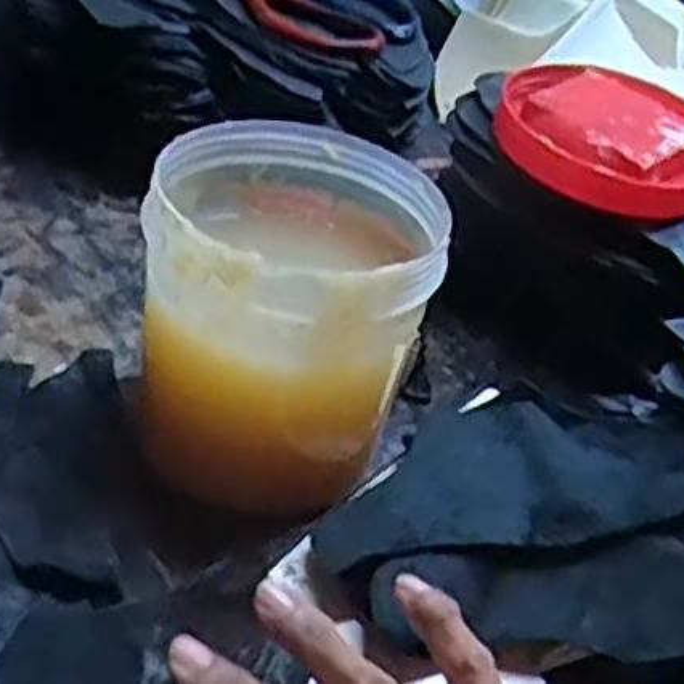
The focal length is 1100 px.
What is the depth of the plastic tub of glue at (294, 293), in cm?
46.4
